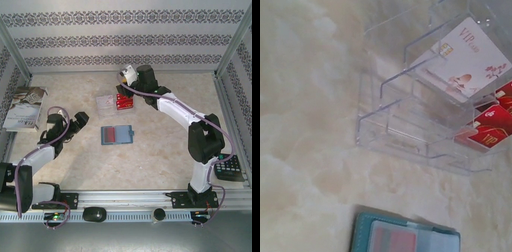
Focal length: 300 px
To reach the pale card @ column 466, row 63, the hand has to go right.
The camera sees the pale card @ column 466, row 63 at a depth of 9 inches.
